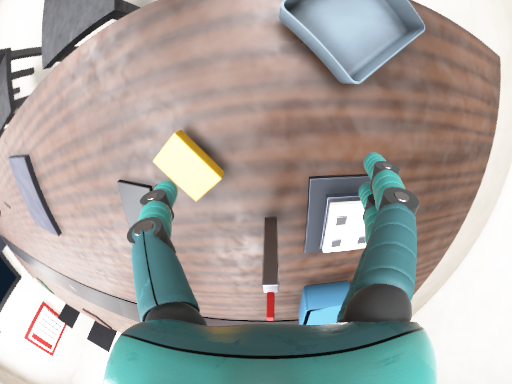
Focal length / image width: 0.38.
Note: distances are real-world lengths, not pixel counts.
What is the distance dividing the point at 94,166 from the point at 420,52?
0.589 metres

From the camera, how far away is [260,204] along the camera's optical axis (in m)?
0.304

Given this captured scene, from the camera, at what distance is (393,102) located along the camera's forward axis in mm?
203

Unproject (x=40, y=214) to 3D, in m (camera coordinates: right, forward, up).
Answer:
(-0.747, 0.363, -0.078)

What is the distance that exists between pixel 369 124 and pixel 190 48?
0.258m

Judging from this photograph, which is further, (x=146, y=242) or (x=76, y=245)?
(x=76, y=245)

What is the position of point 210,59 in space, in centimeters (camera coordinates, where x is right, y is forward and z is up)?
(-5.6, 19.6, 16.4)

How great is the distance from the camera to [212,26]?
0.564ft

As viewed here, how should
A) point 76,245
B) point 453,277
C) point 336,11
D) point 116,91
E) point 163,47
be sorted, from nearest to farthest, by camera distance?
point 336,11 < point 163,47 < point 116,91 < point 76,245 < point 453,277

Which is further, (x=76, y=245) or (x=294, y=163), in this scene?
(x=76, y=245)

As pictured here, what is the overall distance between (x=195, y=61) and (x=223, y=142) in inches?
4.62

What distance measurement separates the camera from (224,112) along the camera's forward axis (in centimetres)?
23.3

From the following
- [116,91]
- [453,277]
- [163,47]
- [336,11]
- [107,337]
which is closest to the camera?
[336,11]

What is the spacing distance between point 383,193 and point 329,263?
359 millimetres

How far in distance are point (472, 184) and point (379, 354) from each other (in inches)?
21.45

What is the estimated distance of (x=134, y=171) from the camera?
285 mm

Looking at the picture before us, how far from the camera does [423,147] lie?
0.230 m

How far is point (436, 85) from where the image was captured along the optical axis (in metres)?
0.173

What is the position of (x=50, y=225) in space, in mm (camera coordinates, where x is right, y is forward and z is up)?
(-700, 382, -114)

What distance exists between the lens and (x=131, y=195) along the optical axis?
0.982 feet

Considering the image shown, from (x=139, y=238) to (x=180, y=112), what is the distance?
21.1 cm

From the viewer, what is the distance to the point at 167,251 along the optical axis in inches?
2.81

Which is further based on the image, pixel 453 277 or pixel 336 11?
pixel 453 277
